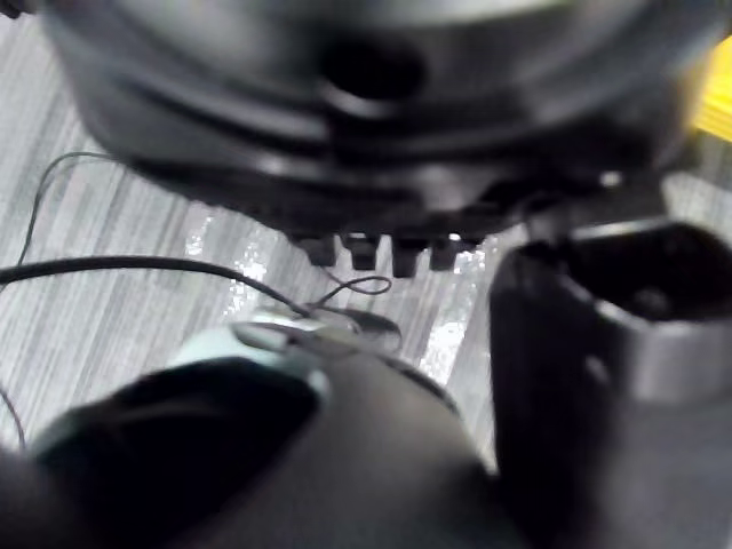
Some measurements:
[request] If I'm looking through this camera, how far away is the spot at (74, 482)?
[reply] 5.4 cm.
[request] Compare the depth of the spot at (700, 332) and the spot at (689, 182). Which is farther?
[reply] The spot at (689, 182).
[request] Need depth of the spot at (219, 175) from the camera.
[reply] 5.2 cm.
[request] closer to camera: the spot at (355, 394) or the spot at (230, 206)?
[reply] The spot at (230, 206).
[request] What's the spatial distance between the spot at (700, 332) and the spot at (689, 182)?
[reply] 81.2 cm.
